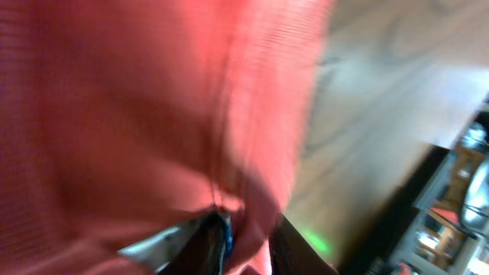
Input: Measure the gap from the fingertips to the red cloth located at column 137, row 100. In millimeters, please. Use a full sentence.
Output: The fingertips are 60 mm from the red cloth located at column 137, row 100.
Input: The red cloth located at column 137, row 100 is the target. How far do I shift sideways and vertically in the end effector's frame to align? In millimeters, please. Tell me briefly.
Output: You'd move 35 mm left and 47 mm up.
